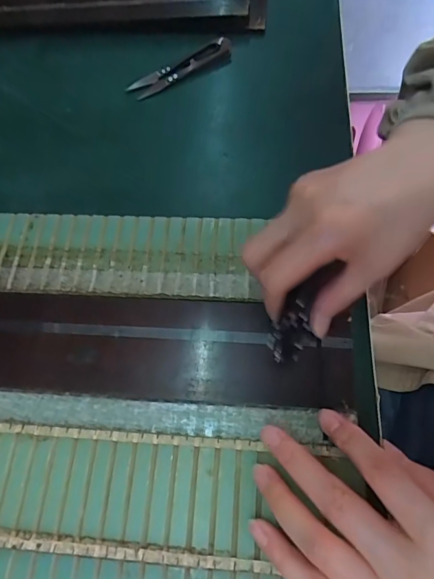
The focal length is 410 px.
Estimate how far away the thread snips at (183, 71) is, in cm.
36.7
